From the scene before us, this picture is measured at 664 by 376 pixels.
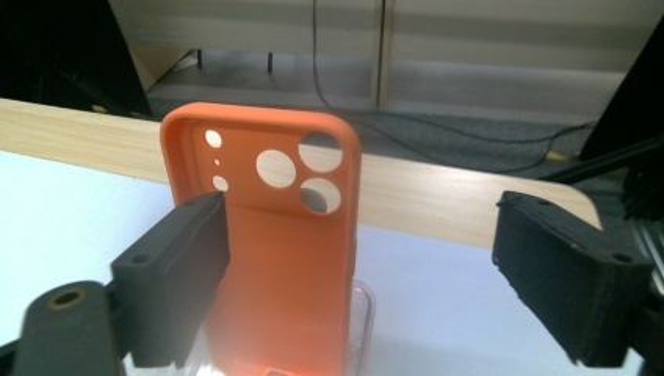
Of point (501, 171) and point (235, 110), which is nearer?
point (235, 110)

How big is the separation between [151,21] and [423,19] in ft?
3.663

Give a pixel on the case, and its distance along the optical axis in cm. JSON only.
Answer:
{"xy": [274, 259], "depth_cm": 15.3}

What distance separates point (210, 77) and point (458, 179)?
1801 millimetres

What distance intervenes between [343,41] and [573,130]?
1.033 m

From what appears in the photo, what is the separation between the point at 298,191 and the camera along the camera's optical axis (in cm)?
13.5

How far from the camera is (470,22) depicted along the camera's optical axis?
1.175 metres

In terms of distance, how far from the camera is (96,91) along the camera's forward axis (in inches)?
52.16

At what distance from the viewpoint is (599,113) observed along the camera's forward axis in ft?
4.794

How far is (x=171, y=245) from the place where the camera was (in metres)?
0.071

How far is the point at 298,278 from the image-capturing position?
155 millimetres

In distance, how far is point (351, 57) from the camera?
4.436 ft

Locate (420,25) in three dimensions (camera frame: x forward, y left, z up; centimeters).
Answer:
(121.8, -32.0, 58.0)

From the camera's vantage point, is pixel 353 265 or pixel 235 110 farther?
pixel 353 265

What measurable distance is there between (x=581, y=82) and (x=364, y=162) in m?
1.754

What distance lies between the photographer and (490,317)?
21.5 centimetres

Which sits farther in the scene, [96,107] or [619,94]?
[96,107]

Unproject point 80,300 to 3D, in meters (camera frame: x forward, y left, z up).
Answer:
(0.060, 0.044, -0.020)
